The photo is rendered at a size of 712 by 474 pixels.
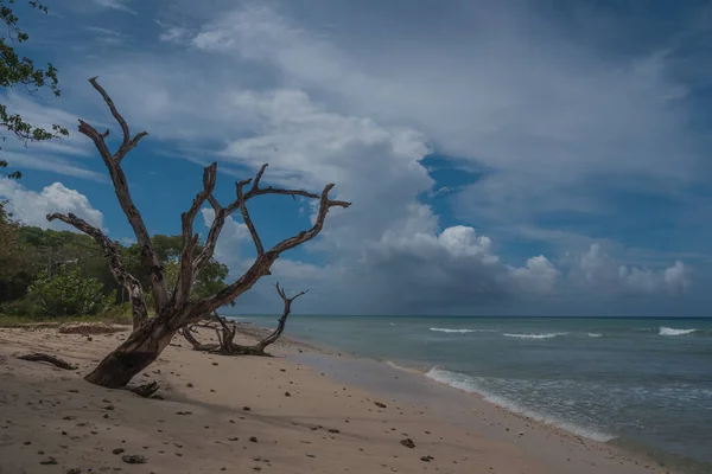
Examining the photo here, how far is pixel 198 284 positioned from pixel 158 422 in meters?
32.0

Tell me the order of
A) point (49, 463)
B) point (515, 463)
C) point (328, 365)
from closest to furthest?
point (49, 463) < point (515, 463) < point (328, 365)

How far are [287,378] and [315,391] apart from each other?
1.70 metres

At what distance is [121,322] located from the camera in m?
22.8

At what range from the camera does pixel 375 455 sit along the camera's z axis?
6543mm

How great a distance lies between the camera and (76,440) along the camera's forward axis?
5.02m

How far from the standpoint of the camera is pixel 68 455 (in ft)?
15.1

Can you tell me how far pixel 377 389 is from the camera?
14.0 metres

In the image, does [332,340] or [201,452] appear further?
[332,340]

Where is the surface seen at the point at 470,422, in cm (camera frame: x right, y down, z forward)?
(232, 376, 1059)

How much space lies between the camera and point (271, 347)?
77.0 feet

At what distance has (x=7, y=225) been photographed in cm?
1969

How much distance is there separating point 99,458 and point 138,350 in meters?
3.37

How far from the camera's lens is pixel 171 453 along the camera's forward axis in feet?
16.9

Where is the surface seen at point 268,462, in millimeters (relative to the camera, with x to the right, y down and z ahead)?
(-906, 2348, 5430)

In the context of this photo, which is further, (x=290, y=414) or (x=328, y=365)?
(x=328, y=365)

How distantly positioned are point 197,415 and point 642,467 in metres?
7.34

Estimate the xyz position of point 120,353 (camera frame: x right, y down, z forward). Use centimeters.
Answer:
(-355, 176, 788)

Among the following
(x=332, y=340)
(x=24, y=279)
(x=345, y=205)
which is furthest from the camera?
(x=332, y=340)

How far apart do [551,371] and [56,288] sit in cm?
2146

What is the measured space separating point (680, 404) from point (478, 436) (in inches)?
336

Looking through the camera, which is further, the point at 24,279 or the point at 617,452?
the point at 24,279

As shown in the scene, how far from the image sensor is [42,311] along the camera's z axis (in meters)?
23.6
